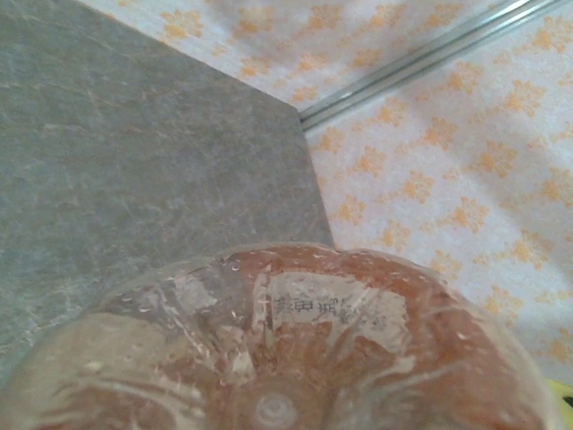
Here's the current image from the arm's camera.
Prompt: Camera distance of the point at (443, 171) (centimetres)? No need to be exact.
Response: Relative to the camera, the point at (443, 171) sits at a depth of 64 cm.

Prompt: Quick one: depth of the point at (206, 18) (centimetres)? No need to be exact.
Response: The range from the camera to the point at (206, 18) is 46 cm.

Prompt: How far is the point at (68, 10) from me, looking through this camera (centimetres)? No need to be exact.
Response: The point at (68, 10) lies at roughly 37 cm from the camera.

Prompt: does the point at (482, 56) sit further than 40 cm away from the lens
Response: Yes.

